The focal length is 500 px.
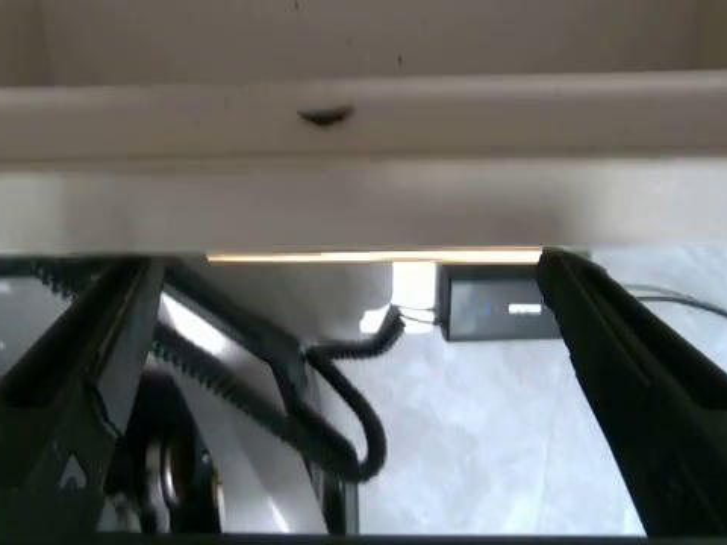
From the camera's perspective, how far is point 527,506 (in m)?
0.879

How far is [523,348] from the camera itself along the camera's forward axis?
2.502 feet

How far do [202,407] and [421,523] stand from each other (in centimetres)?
58.4

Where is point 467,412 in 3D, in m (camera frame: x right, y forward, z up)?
(0.160, 0.795, -0.220)

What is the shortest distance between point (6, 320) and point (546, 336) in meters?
0.646

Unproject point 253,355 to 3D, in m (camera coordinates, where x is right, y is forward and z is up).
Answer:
(-0.102, 0.449, -0.076)

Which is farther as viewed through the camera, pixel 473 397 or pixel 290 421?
pixel 473 397

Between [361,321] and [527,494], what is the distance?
444 millimetres

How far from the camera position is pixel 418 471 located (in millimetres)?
834

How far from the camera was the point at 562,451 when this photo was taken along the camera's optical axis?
0.837 m

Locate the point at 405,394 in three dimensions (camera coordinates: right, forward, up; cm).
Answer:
(6.2, 77.3, -18.8)

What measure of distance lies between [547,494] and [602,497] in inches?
3.77

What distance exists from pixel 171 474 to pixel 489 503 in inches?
22.19

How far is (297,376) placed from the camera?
50.4 cm

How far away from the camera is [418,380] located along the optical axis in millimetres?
766

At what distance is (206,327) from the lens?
426 mm

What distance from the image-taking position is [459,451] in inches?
32.44

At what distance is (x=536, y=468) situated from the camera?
84.5 centimetres

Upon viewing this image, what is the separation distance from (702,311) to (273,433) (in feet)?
2.201

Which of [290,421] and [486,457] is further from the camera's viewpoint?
[486,457]
